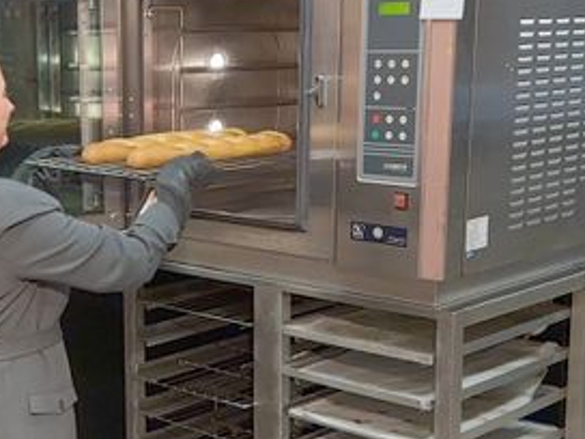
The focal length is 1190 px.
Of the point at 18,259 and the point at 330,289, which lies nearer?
the point at 18,259

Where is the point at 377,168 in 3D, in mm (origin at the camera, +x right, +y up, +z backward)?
(175, 106, -2577)

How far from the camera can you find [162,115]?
3.04m

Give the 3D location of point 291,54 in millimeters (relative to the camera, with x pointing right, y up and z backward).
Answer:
(-7, 425, -3135)

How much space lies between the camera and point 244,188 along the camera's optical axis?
314 centimetres

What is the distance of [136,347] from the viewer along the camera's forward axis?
10.4 feet

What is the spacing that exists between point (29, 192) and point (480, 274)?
1.05m

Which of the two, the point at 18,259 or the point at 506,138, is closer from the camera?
the point at 18,259

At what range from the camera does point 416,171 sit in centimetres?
251

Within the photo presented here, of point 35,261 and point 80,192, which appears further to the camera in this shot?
point 80,192

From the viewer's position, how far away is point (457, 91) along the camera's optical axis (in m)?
2.46

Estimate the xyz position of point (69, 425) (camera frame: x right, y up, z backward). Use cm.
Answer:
(-46, -43, -243)

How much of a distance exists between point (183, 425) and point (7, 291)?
110 cm

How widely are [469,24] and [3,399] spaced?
1.20 m

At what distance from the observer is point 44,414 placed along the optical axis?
93.1 inches

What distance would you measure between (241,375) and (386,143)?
3.34 feet

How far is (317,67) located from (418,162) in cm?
33

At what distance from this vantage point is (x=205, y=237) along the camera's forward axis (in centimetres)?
300

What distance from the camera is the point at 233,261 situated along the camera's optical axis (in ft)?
9.73

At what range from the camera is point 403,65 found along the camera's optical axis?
2501 millimetres

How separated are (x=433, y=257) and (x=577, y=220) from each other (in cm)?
57
